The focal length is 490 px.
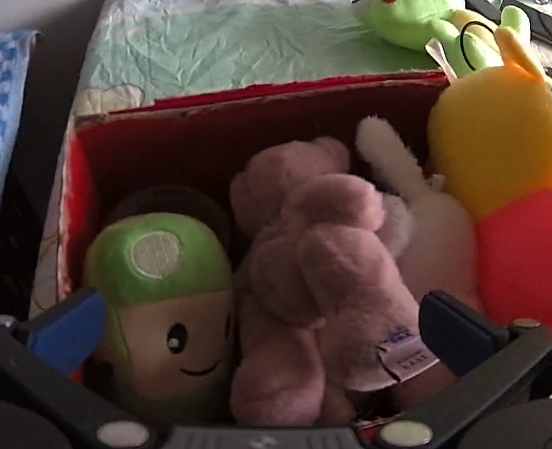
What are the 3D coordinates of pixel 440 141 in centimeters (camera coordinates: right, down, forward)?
(9.4, -4.6, 26.0)

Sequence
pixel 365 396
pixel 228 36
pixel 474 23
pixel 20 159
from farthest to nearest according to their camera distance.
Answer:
1. pixel 20 159
2. pixel 228 36
3. pixel 474 23
4. pixel 365 396

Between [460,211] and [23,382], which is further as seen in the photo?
[460,211]

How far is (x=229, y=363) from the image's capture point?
0.704 ft

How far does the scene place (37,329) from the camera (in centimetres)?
9.7

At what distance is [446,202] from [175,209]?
162mm

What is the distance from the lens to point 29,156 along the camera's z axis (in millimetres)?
731

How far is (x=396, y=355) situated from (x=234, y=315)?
89 millimetres

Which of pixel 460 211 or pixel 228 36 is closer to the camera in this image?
pixel 460 211

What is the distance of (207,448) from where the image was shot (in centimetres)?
6.0

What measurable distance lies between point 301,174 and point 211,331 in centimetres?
8.6

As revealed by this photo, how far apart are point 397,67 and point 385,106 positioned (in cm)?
23.3

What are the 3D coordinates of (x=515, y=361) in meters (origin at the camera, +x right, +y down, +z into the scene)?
(0.045, 0.027, 0.082)

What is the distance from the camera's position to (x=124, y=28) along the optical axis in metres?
0.511

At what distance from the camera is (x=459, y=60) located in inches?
16.33

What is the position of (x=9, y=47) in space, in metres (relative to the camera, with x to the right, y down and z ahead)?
(-0.331, -0.212, 0.501)

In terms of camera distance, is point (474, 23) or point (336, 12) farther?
point (336, 12)

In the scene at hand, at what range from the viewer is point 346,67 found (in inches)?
19.03

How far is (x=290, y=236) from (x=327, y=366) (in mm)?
62

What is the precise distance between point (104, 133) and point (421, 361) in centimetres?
19.9

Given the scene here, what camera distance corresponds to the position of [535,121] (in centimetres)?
21.5

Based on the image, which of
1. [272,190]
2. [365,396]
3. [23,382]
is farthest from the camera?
[272,190]

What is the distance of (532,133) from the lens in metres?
0.216
